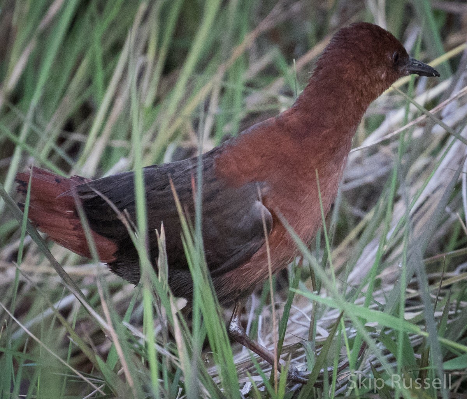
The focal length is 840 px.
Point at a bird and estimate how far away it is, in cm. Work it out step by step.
Pixel: (238, 182)
Endpoints: (81, 254), (434, 71)
Span in the image = √((434 − 81)² + (254 − 71)²) = 398 px
Real span ≈ 16.6 cm
Depth = focal length × real span ÷ span in the image = 840 × 16.6 ÷ 398 = 35.0 cm
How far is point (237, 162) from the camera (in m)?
0.35
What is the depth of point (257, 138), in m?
0.35
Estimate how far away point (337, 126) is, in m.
0.35
